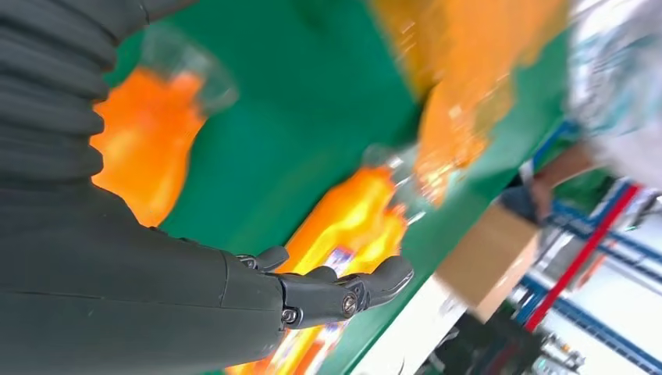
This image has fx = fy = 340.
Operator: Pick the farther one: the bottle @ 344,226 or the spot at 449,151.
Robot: spot at 449,151
